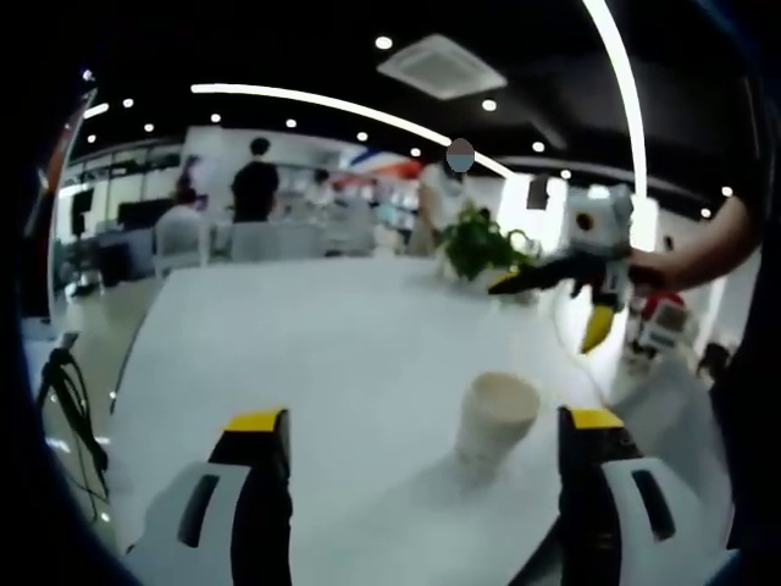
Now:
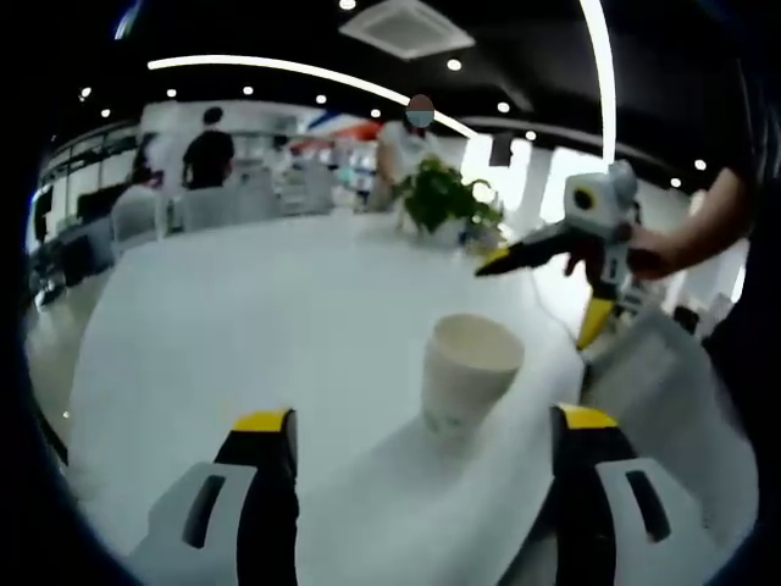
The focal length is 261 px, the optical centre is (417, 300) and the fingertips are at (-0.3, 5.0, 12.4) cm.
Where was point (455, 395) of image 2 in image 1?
[484, 435]
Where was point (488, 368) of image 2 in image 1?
[511, 416]
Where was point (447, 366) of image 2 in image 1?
[479, 415]
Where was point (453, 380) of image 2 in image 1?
[483, 424]
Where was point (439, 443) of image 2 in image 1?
[469, 475]
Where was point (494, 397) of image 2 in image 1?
[515, 438]
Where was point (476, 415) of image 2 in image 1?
[500, 452]
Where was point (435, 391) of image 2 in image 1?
[468, 432]
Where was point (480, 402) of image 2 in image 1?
[504, 441]
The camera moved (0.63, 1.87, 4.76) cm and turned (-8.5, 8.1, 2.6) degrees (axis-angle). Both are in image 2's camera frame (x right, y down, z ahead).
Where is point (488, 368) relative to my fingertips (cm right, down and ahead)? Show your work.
Same point in image 1: (511, 416)
Lens distortion: too large to triangulate
Estimated depth ≈ 16.3 cm
Right of the camera ≈ 4.7 cm
Down from the camera ≈ 4.4 cm
From the fingertips = (right, down, depth) − fingertips = (4.7, 4.4, 16.3) − (-0.3, 5.0, 12.4) = (5.0, -0.6, 3.9) cm
Between the fingers? no
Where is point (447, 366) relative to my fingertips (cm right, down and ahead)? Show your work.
Same point in image 1: (479, 415)
Lens distortion: small
Without the rotation = (479, 415) rotated by (8.5, -8.1, -2.6) degrees = (443, 367)
Parallax in x = 443 − 447 = -4 px, too small to triangulate
Estimated depth ≈ 17.1 cm
Right of the camera = (x − centre x) × depth ÷ focal length = (447 − 417) × 17.1 ÷ 261 = 2.0 cm
Down from the camera = (y − centre y) × depth ÷ focal length = (366 − 300) × 17.1 ÷ 261 = 4.3 cm
From the fingertips = (right, down, depth) − fingertips = (2.0, 4.3, 17.1) − (-0.3, 5.0, 12.4) = (2.3, -0.7, 4.7) cm
Between the fingers? no
